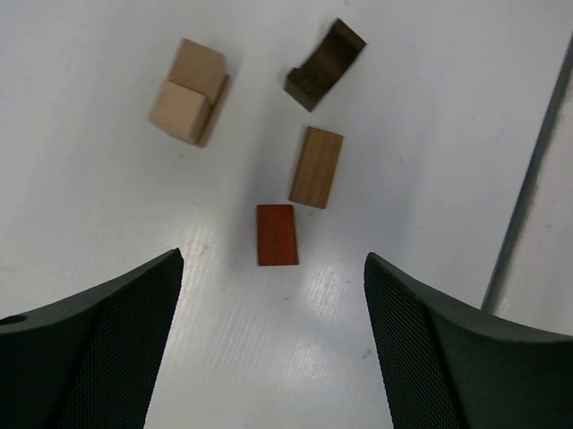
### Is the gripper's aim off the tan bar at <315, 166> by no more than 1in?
no

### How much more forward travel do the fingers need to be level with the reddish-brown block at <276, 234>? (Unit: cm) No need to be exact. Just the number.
7

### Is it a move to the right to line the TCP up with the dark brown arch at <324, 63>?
yes

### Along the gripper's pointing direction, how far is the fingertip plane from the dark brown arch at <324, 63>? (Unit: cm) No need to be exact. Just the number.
18

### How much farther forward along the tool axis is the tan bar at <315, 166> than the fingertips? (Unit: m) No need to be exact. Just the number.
0.12

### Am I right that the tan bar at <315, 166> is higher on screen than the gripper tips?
yes

